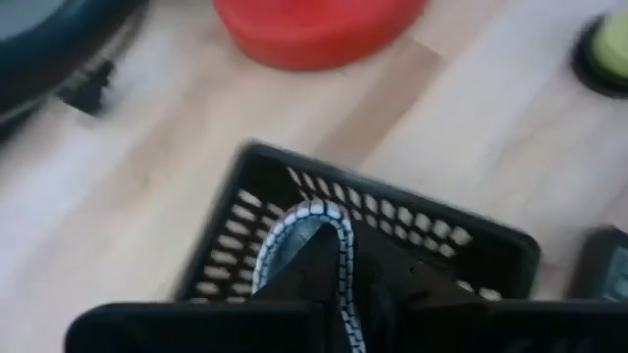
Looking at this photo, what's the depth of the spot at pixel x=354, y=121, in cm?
The range from the camera to the spot at pixel x=354, y=121 is 18.1 cm.

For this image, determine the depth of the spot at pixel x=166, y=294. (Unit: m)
The range from the camera to the spot at pixel x=166, y=294 is 0.182 m.

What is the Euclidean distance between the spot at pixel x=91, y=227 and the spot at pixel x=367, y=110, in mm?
The spot at pixel x=367, y=110 lies at a distance from the spot at pixel x=91, y=227 of about 192 mm.

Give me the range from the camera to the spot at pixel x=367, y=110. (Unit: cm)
The camera is separated from the spot at pixel x=367, y=110 by 18.1 cm.

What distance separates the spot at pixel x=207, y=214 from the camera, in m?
Relative to the camera, the spot at pixel x=207, y=214 sits at a depth of 0.189 m.

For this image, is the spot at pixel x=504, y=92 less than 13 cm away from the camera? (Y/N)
N

